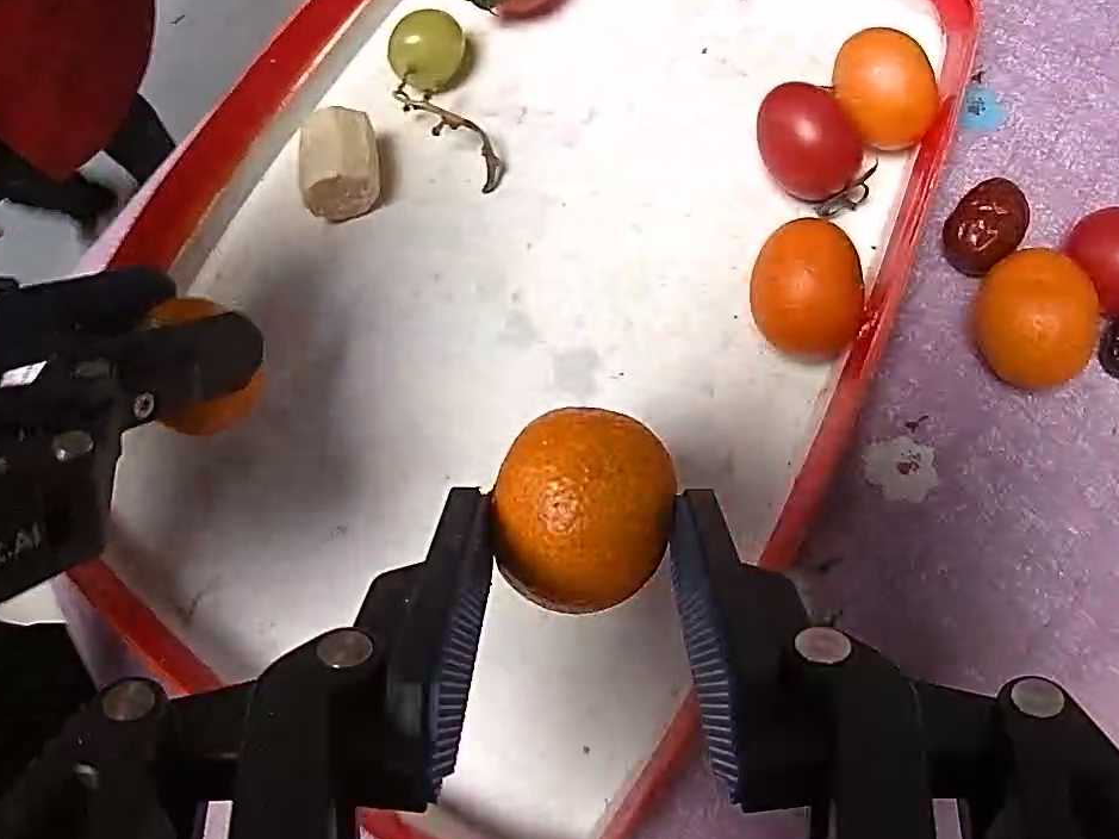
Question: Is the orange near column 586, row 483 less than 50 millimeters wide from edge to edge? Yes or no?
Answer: Yes

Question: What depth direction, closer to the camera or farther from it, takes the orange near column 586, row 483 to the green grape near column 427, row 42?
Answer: Farther

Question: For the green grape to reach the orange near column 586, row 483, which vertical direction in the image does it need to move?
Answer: Down

